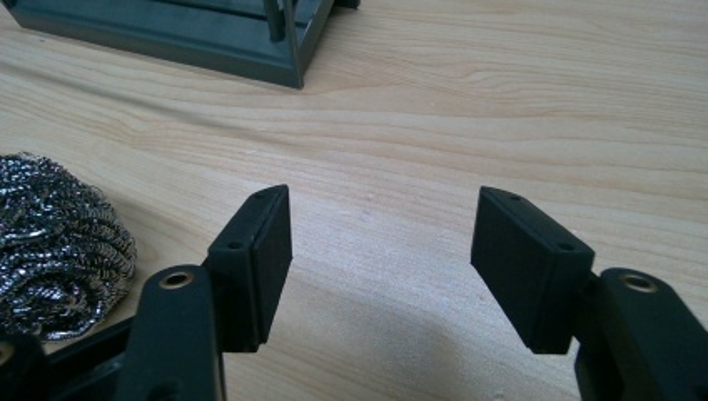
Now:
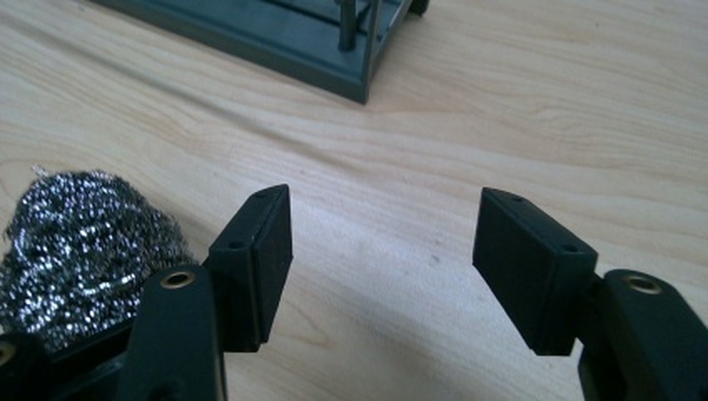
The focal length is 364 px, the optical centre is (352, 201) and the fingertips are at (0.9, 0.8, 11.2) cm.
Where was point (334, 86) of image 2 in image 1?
[271, 75]
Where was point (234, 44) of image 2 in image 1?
[177, 51]
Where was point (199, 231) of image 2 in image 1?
[140, 214]
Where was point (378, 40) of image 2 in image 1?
[302, 27]
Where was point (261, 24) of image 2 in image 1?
[200, 29]
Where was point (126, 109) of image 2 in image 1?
[77, 118]
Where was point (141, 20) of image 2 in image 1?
[95, 44]
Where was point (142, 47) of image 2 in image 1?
[96, 65]
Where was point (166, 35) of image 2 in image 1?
[117, 53]
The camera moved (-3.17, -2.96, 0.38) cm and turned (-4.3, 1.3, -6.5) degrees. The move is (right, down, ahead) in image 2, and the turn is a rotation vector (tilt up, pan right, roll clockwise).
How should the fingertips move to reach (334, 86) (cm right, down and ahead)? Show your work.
Same point in image 1: (271, 75)
Lens distortion: small
With the camera's turn undone = (271, 75) rotated by (4.3, -1.3, 6.5) degrees = (277, 34)
Parallax in x = 277 − 334 = -57 px
Pixels from centre = 277 − 352 = -75 px
Depth = (focal length × move right − pixels from centre × move ahead) / parallax = (364 × (-3.17) − (-75) × 0.38) / (-57) = (-1153.88 − (-28.5)) / (-57) = -1125.38 / (-57) = 19.7 cm
Right of the camera = (x − centre x) × depth / focal length = (334 − 352) × 19.7 / 364 = -1.0 cm
Down from the camera = (y − centre y) × depth / focal length = (86 − 201) × 19.7 / 364 = -6.2 cm
From the fingertips = (right, down, depth) − fingertips = (-1.0, -6.2, 19.7) − (0.9, 0.8, 11.2) = (-1.9, -7.0, 8.5) cm
Between the fingers? no
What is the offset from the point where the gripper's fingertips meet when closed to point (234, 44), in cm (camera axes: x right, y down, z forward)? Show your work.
Same point in image 1: (177, 51)
Lens distortion: small
With the camera's turn undone = (177, 51) rotated by (4.3, -1.3, 6.5) degrees = (181, -4)
Parallax in x = 181 − 234 = -53 px
Pixels from centre = 181 − 352 = -171 px
Depth = (focal length × move right − pixels from centre × move ahead) / parallax = (364 × (-3.17) − (-171) × 0.38) / (-53) = (-1153.88 − (-64.98)) / (-53) = -1088.9 / (-53) = 20.5 cm
Right of the camera = (x − centre x) × depth / focal length = (234 − 352) × 20.5 / 364 = -6.6 cm
Down from the camera = (y − centre y) × depth / focal length = (44 − 201) × 20.5 / 364 = -8.8 cm
From the fingertips = (right, down, depth) − fingertips = (-6.6, -8.8, 20.5) − (0.9, 0.8, 11.2) = (-7.5, -9.6, 9.3) cm
Between the fingers? no
